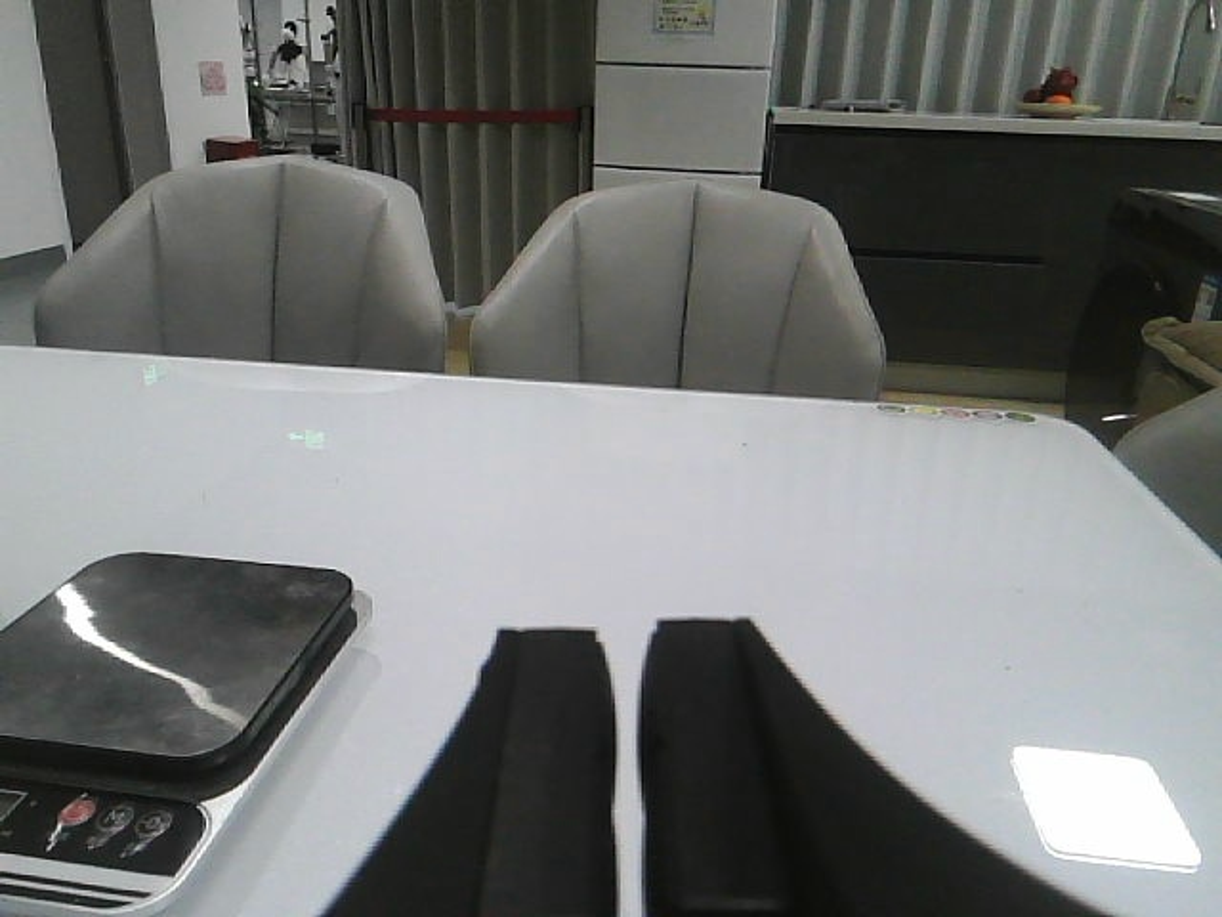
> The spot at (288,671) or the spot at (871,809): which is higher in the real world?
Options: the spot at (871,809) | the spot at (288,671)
the spot at (871,809)
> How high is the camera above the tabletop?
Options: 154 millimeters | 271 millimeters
271 millimeters
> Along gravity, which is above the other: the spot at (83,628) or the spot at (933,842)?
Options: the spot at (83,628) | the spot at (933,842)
the spot at (933,842)
